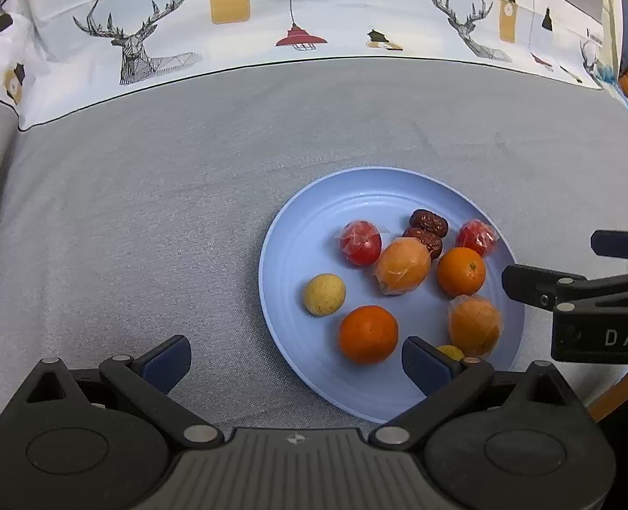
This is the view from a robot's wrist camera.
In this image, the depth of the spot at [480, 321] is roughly 0.189 m.
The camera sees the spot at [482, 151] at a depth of 0.328 m.
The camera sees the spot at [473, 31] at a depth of 0.511 m.
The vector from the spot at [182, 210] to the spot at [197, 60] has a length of 0.277 m.
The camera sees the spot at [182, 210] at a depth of 0.255 m.
